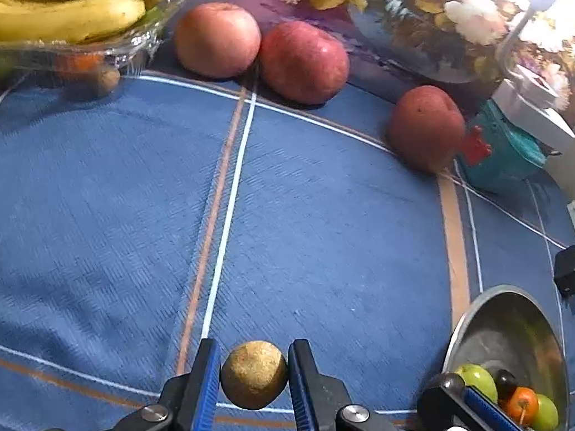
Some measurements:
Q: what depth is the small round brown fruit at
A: 11.3 centimeters
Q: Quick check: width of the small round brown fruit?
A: 2.5 centimeters
